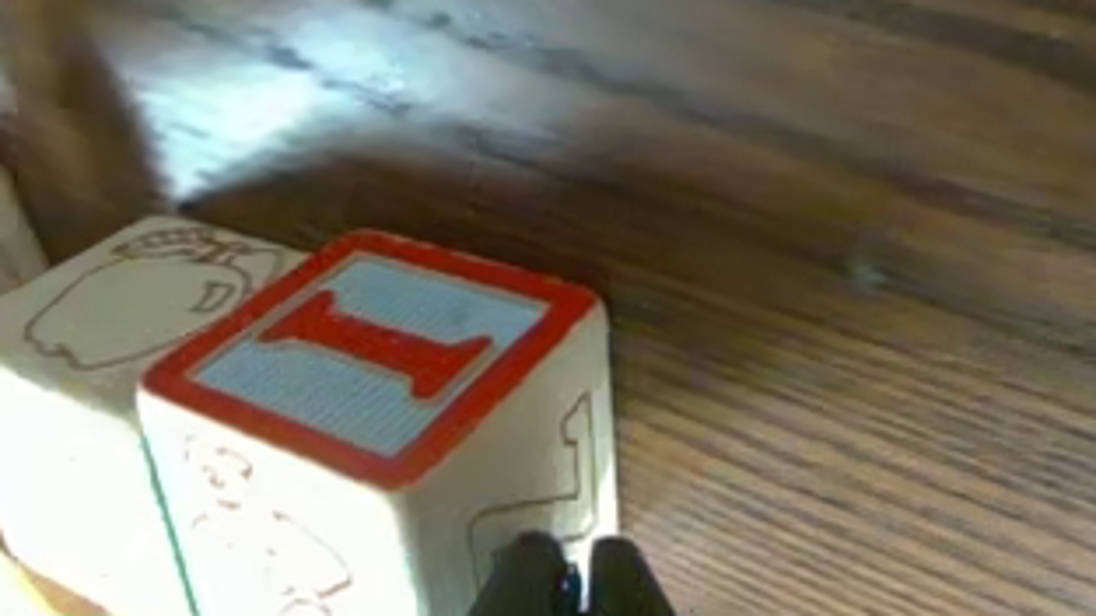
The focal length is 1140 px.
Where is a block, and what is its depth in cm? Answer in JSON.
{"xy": [379, 435], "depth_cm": 8.8}
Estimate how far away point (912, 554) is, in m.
0.097
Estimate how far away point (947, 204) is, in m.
0.082
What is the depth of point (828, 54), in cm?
8.2
